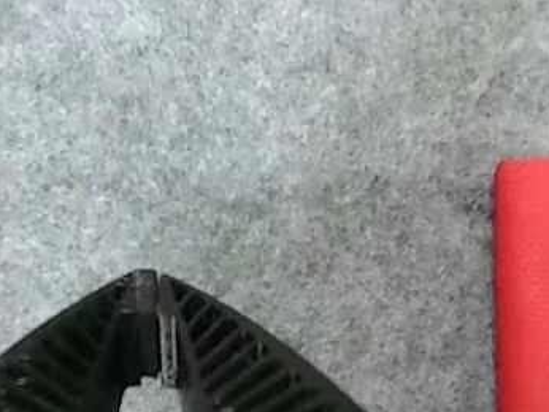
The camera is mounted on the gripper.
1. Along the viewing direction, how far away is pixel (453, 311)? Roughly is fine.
6 inches
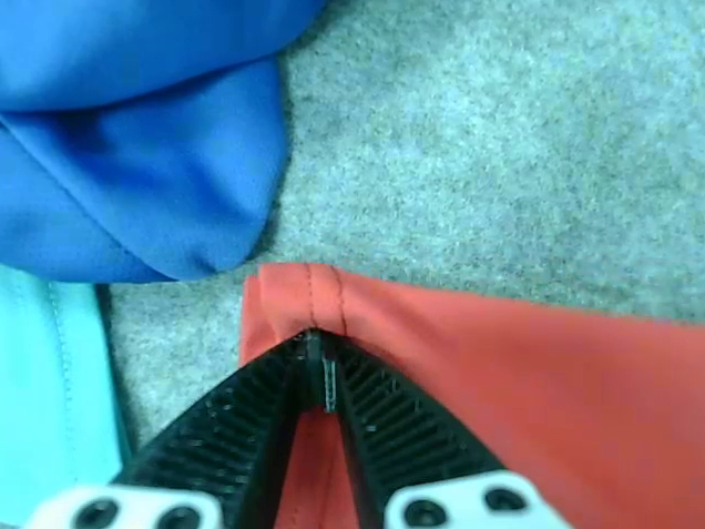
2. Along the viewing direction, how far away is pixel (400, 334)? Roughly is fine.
5 inches
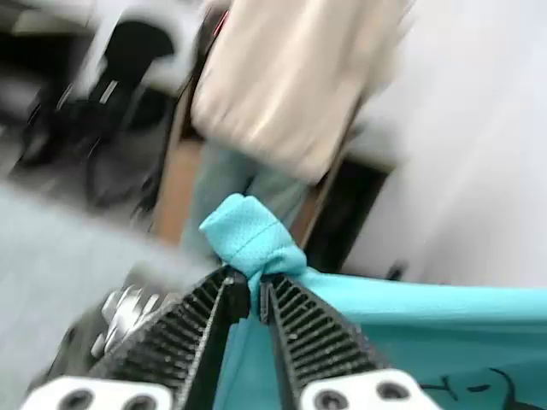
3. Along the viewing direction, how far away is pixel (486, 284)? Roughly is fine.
52 inches
